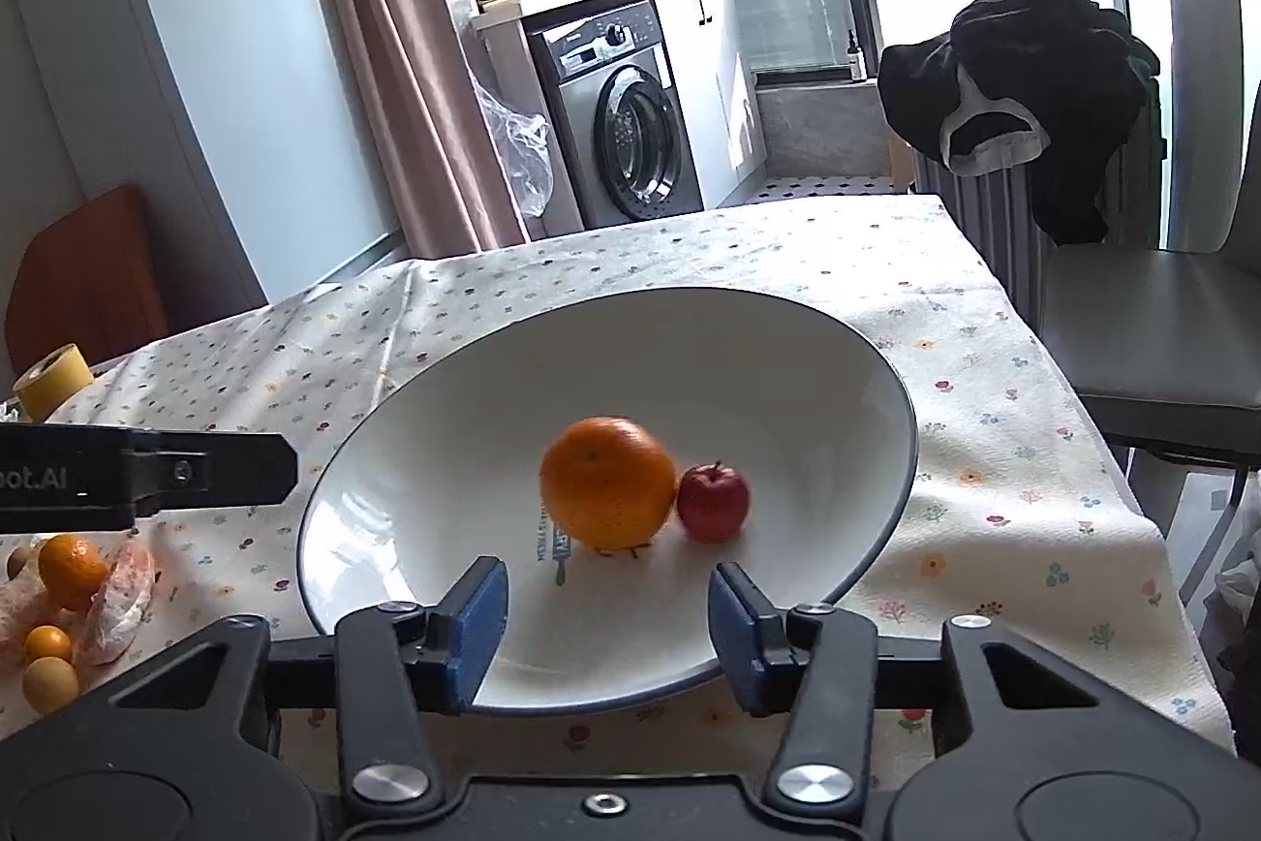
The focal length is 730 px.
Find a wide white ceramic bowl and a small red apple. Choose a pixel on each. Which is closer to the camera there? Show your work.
Wide white ceramic bowl: at (827, 364), depth ≈ 24.7 cm
Small red apple: at (713, 500), depth ≈ 21.7 cm
Compare the depths: 21.7 < 24.7
Answer: small red apple
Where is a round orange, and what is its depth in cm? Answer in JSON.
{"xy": [606, 481], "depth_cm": 21.9}
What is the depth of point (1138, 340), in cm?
70.5
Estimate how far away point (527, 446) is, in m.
0.294
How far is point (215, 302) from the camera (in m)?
1.081
